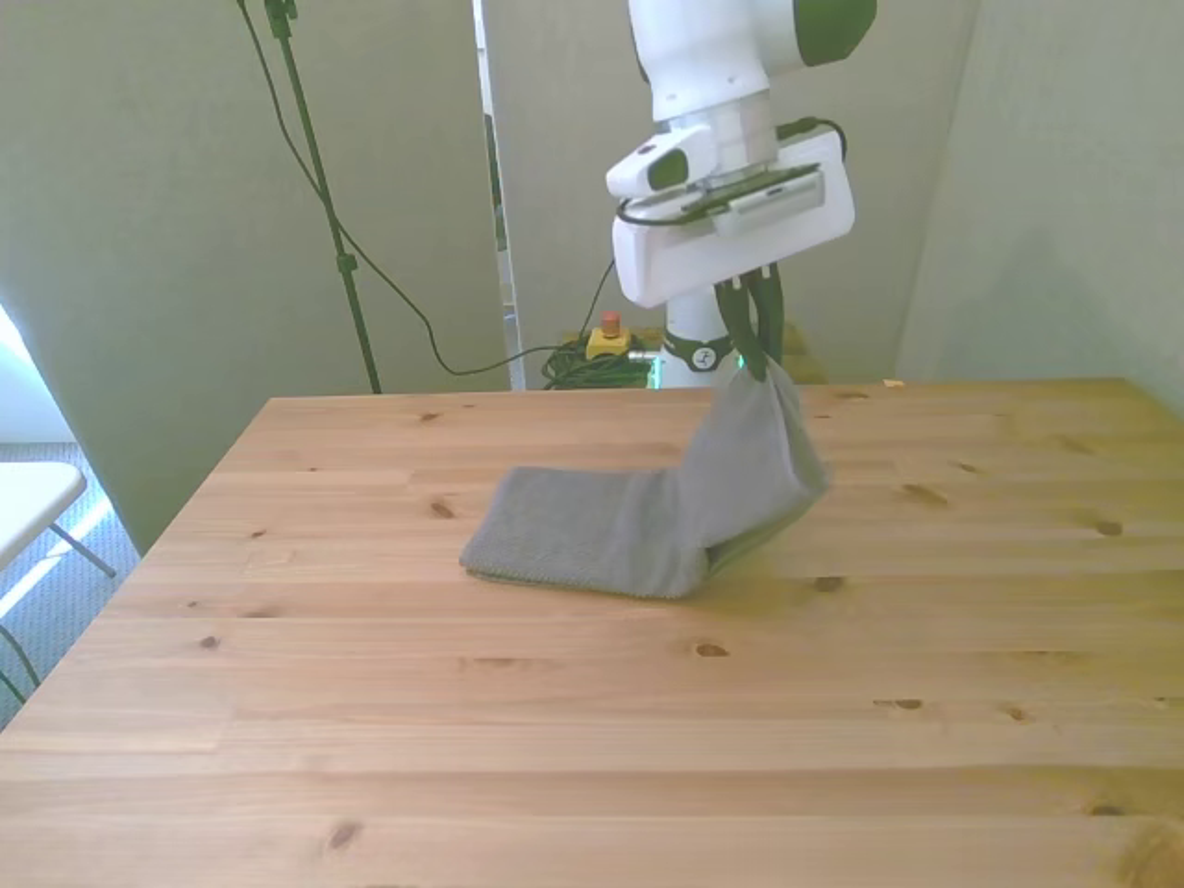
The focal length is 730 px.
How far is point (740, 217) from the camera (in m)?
0.561
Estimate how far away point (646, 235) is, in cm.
53.2
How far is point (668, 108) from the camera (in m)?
0.518
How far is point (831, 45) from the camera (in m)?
0.548
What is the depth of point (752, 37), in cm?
49.7
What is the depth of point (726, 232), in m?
0.558
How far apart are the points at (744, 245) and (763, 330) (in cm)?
7.8
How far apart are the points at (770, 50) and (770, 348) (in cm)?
22.8
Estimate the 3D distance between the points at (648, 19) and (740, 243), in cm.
16.9
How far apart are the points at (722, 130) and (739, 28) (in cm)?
6.3
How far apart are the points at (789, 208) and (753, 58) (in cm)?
11.3
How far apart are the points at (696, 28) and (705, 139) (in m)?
0.069
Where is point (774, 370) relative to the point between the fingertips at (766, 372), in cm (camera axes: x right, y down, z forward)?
0.4, 0.0, -1.1
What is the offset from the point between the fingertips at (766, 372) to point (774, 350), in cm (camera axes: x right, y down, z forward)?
0.2, -1.7, -1.8
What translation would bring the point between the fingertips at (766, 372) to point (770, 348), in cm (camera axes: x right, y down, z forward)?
-0.2, -1.8, -2.0
